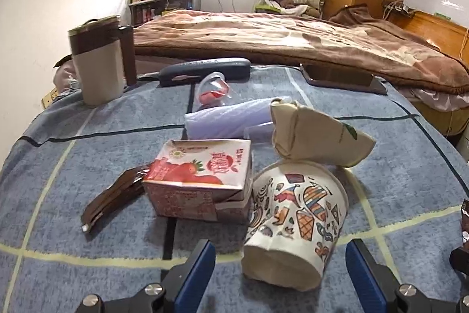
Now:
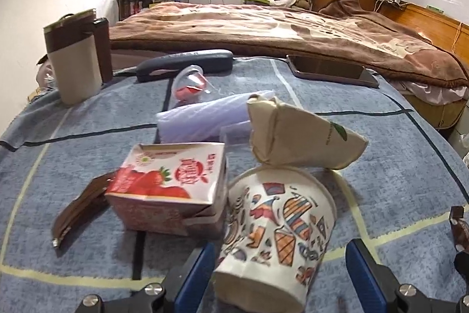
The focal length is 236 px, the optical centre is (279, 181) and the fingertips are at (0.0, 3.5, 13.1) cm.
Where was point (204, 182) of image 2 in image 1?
[235, 172]
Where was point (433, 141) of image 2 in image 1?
[437, 143]
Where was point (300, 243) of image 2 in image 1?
[318, 222]
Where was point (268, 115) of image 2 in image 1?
[289, 116]
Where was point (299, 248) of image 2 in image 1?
[317, 227]
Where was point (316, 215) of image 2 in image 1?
[331, 202]
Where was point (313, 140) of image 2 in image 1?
[327, 139]
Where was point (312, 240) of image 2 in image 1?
[328, 223]
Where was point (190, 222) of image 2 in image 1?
[220, 207]
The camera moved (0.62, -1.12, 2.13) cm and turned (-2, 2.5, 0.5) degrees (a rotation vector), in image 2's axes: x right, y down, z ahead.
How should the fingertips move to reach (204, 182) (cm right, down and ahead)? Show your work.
Match in image 1: (235, 172)
Lens distortion: small
Without the rotation = (235, 172) rotated by (2, -2.5, -0.5) degrees = (224, 164)
Disparity in x = 224 − 204 = 20 px
Pixels from centre = 224 − 279 = -55 px
Depth = (focal length × move right − pixels from centre × move ahead) / disparity = (236 × 0.62 − (-55) × 2.13) / 20 = (146.32 − (-117.15)) / 20 = 263.47 / 20 = 13.2 cm
Right of the camera = (x − centre x) × depth / focal length = (204 − 279) × 13.2 / 236 = -4.2 cm
Down from the camera = (y − centre y) × depth / focal length = (182 − 181) × 13.2 / 236 = 0.1 cm
From the fingertips = (right, down, depth) − fingertips = (-4.2, 0.1, 13.2) − (0.0, 3.5, 13.1) = (-4.2, -3.4, 0.1) cm
Is that point where the fingertips would close? no
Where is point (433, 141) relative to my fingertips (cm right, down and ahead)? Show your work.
Match in image 1: (437, 143)
Lens distortion: too large to triangulate
Estimated depth ≈ 25.2 cm
Right of the camera ≈ 19.7 cm
Down from the camera ≈ -5.2 cm
From the fingertips = (right, down, depth) − fingertips = (19.7, -5.2, 25.2) − (0.0, 3.5, 13.1) = (19.7, -8.7, 12.1) cm
Is that point where the fingertips would close? no
